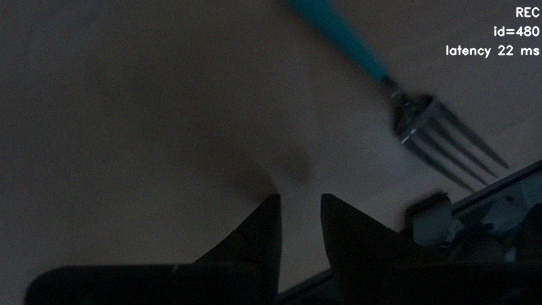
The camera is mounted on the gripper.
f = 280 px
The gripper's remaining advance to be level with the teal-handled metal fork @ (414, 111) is 0.015 metres.
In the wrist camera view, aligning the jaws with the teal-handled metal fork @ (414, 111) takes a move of 0.048 metres right and 0.034 metres up.
